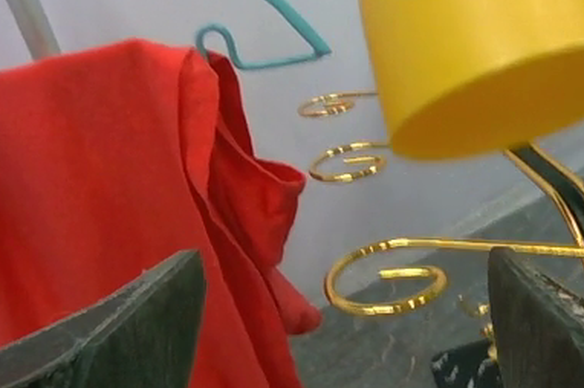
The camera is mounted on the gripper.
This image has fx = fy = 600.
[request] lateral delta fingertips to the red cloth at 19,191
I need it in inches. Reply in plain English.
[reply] To be in line with the red cloth at 19,191, the fingertips should slide 8.3 inches to the left.
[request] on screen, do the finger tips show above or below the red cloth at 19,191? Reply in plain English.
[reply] The finger tips appear below the red cloth at 19,191 in the camera image.
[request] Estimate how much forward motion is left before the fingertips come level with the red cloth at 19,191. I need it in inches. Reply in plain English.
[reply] Moving straight along its axis, the tool tip reaches the level of the red cloth at 19,191 after 6.3 inches.
